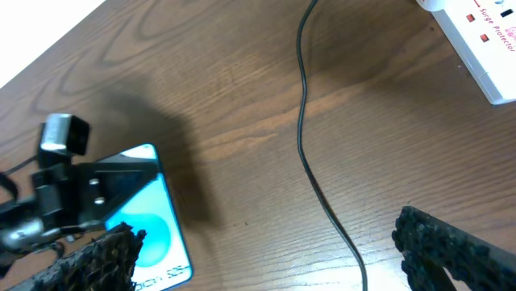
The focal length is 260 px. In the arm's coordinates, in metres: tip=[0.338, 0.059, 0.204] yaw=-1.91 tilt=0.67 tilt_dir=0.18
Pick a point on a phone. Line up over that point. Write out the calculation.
Phone: at (164, 271)
Going straight down, the gripper lands at: (327, 201)
Error right in the image ≈ -0.166 m
Error up in the image ≈ -0.074 m
Image right, in the arm's axes = (cos(yaw), sin(yaw)) = (cos(-1.91), sin(-1.91)) = (-0.333, -0.943)
Image up, in the arm's axes = (-sin(yaw), cos(yaw)) = (0.943, -0.333)
Move = error right × image right + error up × image up = -0.166 × (-0.333, -0.943) + (-0.074) × (0.943, -0.333) = (-0.015, 0.181) m
Goal = tip + move = (0.338, 0.059) + (-0.015, 0.181) = (0.323, 0.240) m
Length of the move = √((-0.015)² + 0.181²) = 0.182 m
Lined up already (within 0.02 m)? 0.182 ≥ 0.02, so no
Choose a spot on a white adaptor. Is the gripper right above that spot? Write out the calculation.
White adaptor: at (477, 21)
Going straight down, the gripper lands at: (327, 201)
Error right in the image ≈ 0.139 m
Error up in the image ≈ 0.164 m
Image right, in the arm's axes = (cos(yaw), sin(yaw)) = (cos(-1.91), sin(-1.91)) = (-0.333, -0.943)
Image up, in the arm's axes = (-sin(yaw), cos(yaw)) = (0.943, -0.333)
Move = error right × image right + error up × image up = 0.139 × (-0.333, -0.943) + 0.164 × (0.943, -0.333) = (0.108, -0.186) m
Goal = tip + move = (0.338, 0.059) + (0.108, -0.186) = (0.446, -0.127) m
Length of the move = √(0.108² + (-0.186)²) = 0.215 m
Lined up (within 0.02 m)? 0.215 ≥ 0.02, so no
